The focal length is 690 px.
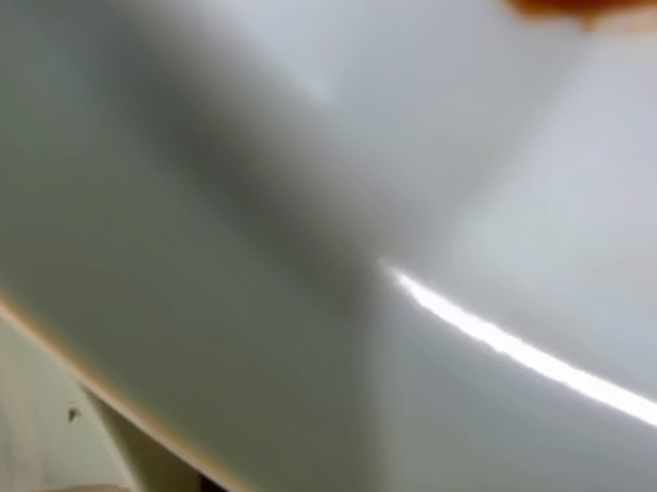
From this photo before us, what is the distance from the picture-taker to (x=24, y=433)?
0.098 meters

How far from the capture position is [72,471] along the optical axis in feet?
0.325

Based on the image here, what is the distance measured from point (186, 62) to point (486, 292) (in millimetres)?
28

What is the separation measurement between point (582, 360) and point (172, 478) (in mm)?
43

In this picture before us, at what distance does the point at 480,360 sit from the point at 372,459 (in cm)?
1.1

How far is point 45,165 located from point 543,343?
3.9cm

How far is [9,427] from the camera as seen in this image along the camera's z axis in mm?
98

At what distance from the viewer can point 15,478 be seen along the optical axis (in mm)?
104

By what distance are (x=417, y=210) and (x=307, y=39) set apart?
0.049ft

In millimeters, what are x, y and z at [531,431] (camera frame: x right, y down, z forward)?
(15, 14, 56)

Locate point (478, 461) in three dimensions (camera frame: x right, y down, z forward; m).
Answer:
(0.011, 0.017, 0.056)

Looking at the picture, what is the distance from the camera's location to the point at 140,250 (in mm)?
49

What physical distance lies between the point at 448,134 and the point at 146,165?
21 mm

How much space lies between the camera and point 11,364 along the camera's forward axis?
0.301 ft

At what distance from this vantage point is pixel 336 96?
0.050 metres

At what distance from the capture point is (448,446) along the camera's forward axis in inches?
2.20

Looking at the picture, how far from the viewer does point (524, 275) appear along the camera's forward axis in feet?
0.178

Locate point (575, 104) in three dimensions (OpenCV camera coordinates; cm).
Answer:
(1.5, -0.9, 4.7)
